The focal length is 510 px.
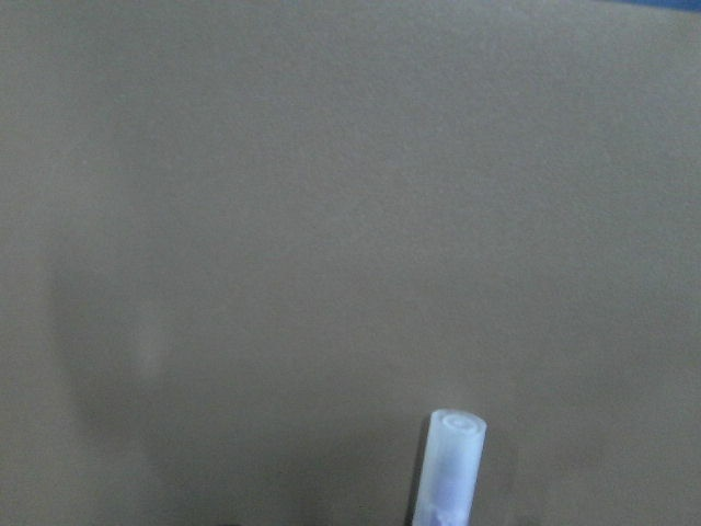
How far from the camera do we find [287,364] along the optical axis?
5.93 inches

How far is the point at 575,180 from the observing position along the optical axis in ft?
0.464

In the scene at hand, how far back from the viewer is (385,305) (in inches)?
5.81

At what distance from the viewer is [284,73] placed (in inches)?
5.50

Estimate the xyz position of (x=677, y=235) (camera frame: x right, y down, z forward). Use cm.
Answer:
(9.2, -0.7, 14.3)

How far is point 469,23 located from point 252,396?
0.122 metres

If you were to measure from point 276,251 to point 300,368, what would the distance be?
3.6 centimetres

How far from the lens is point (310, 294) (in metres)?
0.148

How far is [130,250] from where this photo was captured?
0.147m

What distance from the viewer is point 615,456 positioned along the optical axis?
0.152m

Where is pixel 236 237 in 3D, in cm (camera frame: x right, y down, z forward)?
(-3.3, -0.7, 14.6)

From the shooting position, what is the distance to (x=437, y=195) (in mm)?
143

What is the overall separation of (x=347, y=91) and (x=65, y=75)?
0.260 feet

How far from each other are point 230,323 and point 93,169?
2.32 inches

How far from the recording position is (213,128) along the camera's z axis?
0.466 feet

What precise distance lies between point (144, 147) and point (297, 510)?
0.118 meters

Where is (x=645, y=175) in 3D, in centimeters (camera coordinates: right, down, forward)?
(8.2, -2.4, 14.1)
